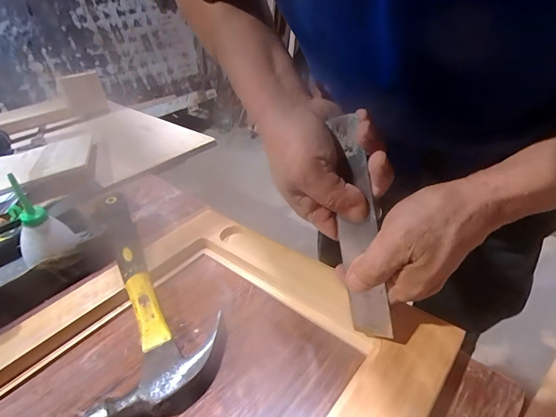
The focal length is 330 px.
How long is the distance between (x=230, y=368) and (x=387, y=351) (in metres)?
0.139

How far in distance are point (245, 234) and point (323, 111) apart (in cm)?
22.3

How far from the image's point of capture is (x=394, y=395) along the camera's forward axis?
0.243 metres

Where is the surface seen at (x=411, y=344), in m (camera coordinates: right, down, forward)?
(0.112, 0.114, 0.274)

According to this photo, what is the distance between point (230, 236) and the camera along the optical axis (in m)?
0.441

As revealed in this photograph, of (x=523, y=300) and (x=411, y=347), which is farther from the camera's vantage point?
(x=523, y=300)

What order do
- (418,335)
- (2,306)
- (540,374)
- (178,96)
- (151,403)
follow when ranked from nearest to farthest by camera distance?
(151,403) → (418,335) → (2,306) → (540,374) → (178,96)

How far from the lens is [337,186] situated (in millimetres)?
244

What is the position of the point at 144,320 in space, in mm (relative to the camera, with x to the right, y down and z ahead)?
(-129, 108, 316)

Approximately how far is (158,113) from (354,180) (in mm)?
2515

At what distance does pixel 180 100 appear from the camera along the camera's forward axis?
2.642 meters

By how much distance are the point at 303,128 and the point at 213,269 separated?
23.7cm

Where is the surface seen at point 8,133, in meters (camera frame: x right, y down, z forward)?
(-0.662, -0.185, 0.804)

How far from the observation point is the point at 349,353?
29.6cm

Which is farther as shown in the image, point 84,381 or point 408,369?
point 84,381

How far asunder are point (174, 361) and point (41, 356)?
0.467ft

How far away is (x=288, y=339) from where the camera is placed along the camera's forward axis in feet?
1.031

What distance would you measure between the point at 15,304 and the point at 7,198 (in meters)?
0.261

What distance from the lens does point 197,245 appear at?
0.429 m

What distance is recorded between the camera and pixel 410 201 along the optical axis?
0.238m

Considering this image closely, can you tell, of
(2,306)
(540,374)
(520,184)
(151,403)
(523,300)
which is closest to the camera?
(520,184)

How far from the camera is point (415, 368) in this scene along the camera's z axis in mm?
256

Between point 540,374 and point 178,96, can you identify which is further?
point 178,96
